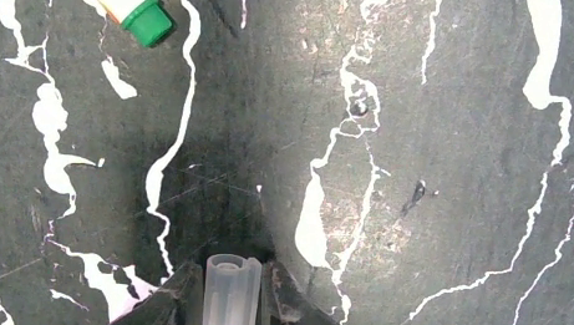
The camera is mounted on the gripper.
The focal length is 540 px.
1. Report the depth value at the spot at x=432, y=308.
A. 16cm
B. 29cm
A
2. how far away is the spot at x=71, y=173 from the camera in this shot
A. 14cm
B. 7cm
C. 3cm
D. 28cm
A
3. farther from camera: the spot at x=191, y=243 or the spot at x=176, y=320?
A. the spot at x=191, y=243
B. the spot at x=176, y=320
A
